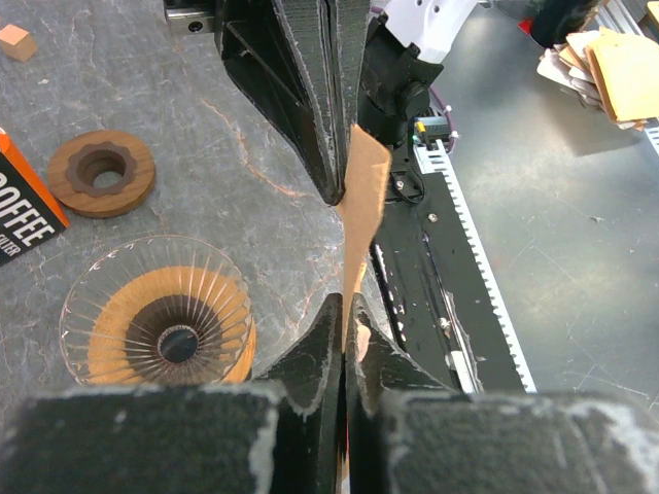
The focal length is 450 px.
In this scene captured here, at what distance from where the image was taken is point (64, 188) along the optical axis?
1.468ft

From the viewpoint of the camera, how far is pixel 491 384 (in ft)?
1.46

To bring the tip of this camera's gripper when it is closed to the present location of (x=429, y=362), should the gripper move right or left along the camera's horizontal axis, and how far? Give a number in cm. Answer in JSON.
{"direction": "right", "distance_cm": 9.8}

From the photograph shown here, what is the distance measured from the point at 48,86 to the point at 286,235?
33.0 centimetres

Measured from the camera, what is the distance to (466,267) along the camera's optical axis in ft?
1.64

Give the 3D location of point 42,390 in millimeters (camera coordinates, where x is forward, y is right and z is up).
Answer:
(393, -247, -124)

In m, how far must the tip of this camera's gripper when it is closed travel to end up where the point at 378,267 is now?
0.34

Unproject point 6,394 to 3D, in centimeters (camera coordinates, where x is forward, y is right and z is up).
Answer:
(38.8, -27.4, -12.6)

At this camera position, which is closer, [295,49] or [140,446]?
[140,446]

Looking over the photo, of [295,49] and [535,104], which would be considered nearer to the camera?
[295,49]

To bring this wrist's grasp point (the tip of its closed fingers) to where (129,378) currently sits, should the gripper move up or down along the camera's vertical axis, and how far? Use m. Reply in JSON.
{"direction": "down", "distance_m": 0.056}

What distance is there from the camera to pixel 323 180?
0.18 metres

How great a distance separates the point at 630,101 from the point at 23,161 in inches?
28.21

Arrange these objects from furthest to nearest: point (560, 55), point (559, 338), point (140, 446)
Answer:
point (560, 55)
point (559, 338)
point (140, 446)

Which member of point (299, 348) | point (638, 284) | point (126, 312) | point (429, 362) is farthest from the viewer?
point (638, 284)

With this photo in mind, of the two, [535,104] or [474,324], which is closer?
[474,324]

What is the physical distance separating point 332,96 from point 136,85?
471 millimetres

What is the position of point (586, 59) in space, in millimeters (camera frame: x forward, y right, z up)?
(614, 367, 268)

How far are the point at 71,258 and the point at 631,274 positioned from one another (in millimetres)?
632

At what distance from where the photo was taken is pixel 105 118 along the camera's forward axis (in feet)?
1.71

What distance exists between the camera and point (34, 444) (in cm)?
3.2

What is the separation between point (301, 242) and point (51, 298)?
243 millimetres

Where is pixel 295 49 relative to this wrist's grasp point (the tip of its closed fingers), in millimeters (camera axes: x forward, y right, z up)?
(1, -17, 85)

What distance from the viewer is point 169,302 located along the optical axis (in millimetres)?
293

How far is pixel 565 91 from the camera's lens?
65.4 centimetres

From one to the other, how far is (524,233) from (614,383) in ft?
0.63

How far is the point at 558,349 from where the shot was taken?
0.47m
